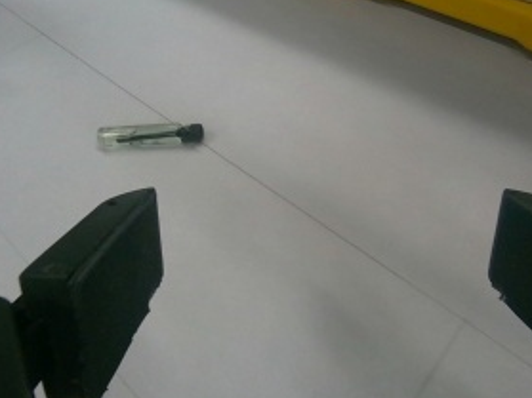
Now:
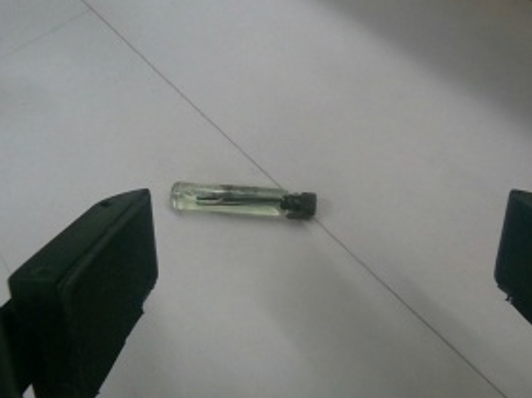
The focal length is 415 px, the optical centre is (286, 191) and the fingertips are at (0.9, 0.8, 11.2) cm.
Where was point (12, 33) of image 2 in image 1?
out of view
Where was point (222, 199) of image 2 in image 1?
[134, 136]
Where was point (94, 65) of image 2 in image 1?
[44, 69]
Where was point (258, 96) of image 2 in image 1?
[166, 75]
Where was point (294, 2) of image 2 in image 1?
[198, 16]
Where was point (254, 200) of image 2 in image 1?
[157, 136]
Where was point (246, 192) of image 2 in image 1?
[150, 130]
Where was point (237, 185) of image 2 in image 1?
[142, 125]
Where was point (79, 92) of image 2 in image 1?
[32, 86]
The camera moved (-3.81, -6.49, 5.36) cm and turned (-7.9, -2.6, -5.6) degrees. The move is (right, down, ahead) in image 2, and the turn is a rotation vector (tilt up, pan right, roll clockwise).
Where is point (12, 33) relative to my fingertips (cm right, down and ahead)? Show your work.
Same point in image 1: out of view, so can't triangulate
Depth by eye ~ 20.6 cm
Right of the camera ~ -13.7 cm
Down from the camera ~ -8.0 cm
From the fingertips = (right, down, depth) - fingertips = (-13.7, -8.0, 20.6) - (0.9, 0.8, 11.2) = (-14.6, -8.8, 9.4) cm
Is that point where the fingertips would close? no
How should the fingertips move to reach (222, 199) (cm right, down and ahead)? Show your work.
Same point in image 1: (134, 136)
Lens distortion: small
With the camera's turn undone = (134, 136) rotated by (7.9, 2.6, 5.6) degrees = (160, 64)
Shift in y = 64 - 199 = -135 px
Pixels from centre = 64 - 191 = -127 px
Depth = (focal length * move down - pixels from centre * move ahead) / shift = (415 * (-6.49) - (-127) * 5.36) / (-135) = (-2693.35 - (-680.72)) / (-135) = -2012.63 / (-135) = 14.9 cm
Right of the camera = (x - centre x) * depth / focal length = (222 - 286) * 14.9 / 415 = -2.3 cm
Down from the camera = (y - centre y) * depth / focal length = (199 - 191) * 14.9 / 415 = 0.3 cm
From the fingertips = (right, down, depth) - fingertips = (-2.3, 0.3, 14.9) - (0.9, 0.8, 11.2) = (-3.2, -0.5, 3.7) cm
Is that point where the fingertips would close? no
